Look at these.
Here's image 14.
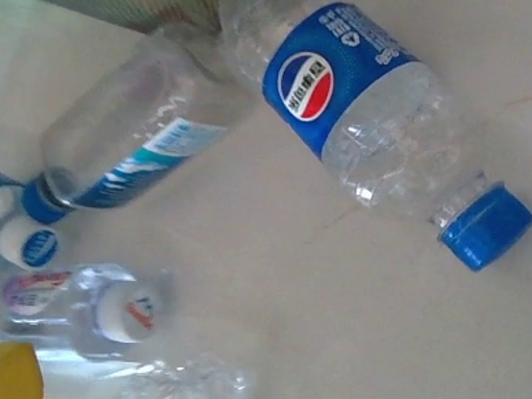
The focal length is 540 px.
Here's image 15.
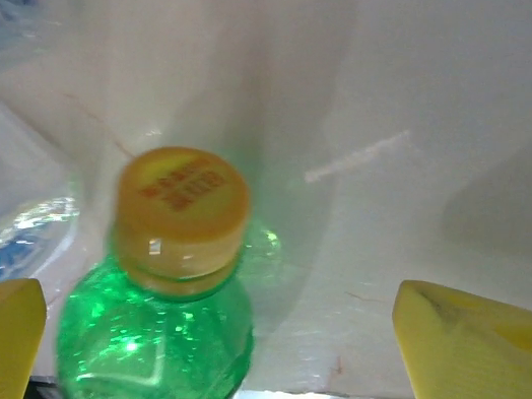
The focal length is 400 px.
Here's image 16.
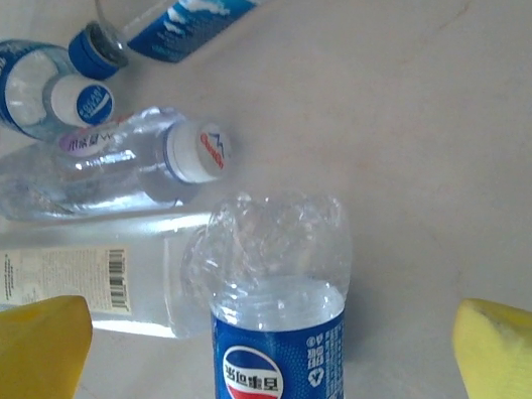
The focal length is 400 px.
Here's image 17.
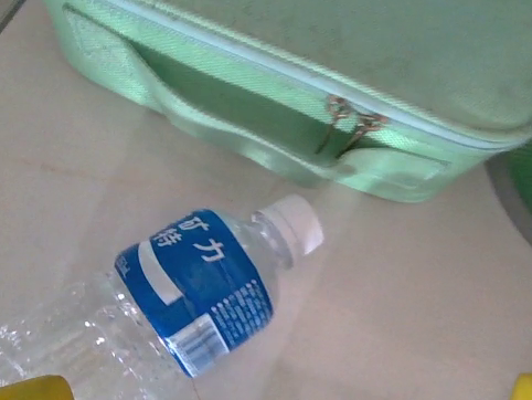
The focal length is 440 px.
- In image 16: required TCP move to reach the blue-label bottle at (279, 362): right 0.3 cm, then down 5.3 cm, then forward 2.9 cm
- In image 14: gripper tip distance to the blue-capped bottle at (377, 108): 12.0 cm
